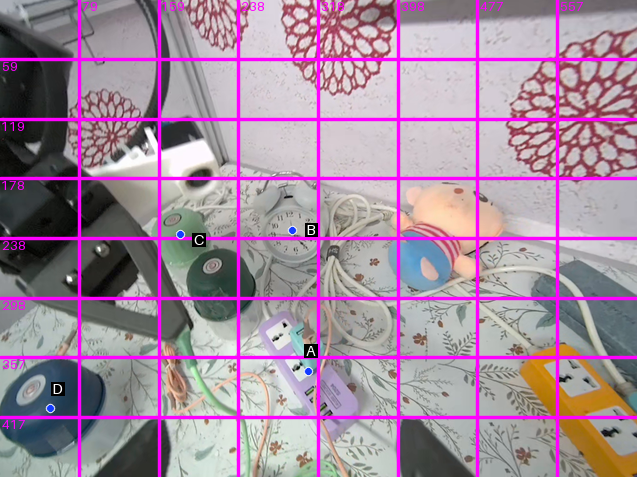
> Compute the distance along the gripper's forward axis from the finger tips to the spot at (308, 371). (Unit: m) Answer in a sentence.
Depth-wise, along the approach, the spot at (308, 371) lies in front of the fingers by 0.205 m.
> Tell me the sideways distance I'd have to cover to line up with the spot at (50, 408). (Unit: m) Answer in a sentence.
The lateral offset of the spot at (50, 408) from the gripper fingertips is 0.239 m left.
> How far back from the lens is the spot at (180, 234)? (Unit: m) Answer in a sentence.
The spot at (180, 234) has a depth from the camera of 0.469 m.
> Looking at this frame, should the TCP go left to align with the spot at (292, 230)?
nope
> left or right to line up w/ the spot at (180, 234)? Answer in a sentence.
Horizontally, the spot at (180, 234) is offset from the gripper to the left.
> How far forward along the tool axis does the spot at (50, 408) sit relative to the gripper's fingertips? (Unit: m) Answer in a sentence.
Along where the gripper points, the separation between its tips and the spot at (50, 408) is 0.150 m.
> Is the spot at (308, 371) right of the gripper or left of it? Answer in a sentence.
To line up with the spot at (308, 371), the gripper must shift right.
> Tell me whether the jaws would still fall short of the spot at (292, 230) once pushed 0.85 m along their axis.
nope
